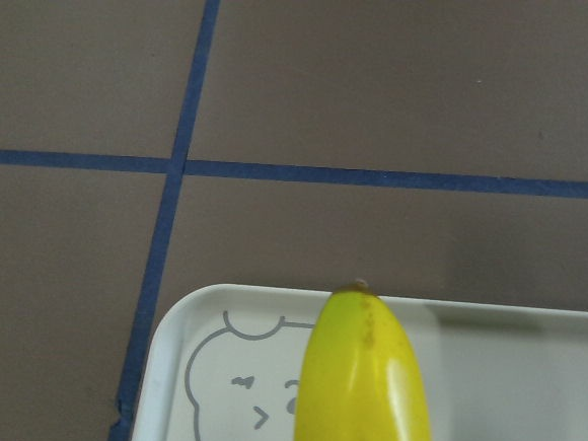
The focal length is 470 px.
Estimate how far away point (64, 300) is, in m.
0.252
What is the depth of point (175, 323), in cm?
23.3
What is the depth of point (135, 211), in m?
0.267
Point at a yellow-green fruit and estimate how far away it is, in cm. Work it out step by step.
Position in the image: (361, 413)
Endpoints: (299, 385), (422, 385)
Span in the image = 422 - 299 = 123 px
Actual span ≈ 3.5 cm
Depth = focal length × actual span / span in the image = 470 × 3.5 / 123 = 13.4 cm
